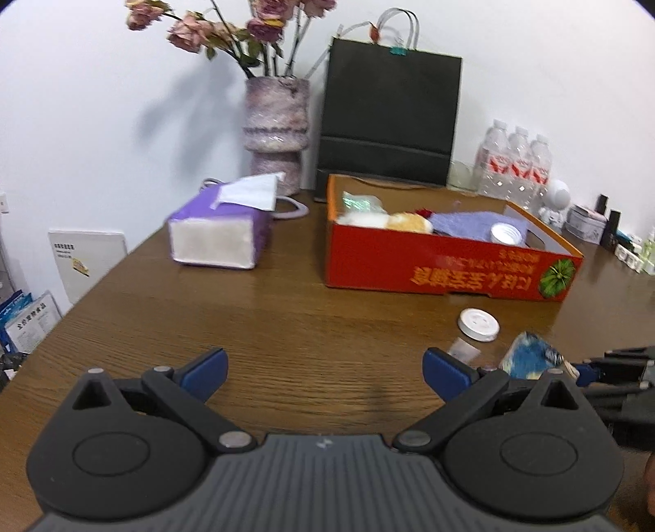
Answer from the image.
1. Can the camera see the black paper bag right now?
yep
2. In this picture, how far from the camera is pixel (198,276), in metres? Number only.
0.321
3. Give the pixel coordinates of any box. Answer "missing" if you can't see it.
(446,266)
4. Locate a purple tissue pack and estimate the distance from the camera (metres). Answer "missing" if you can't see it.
(219,233), 0.313 meters
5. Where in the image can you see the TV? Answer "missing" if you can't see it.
missing
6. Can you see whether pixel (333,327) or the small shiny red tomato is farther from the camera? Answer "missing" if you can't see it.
missing
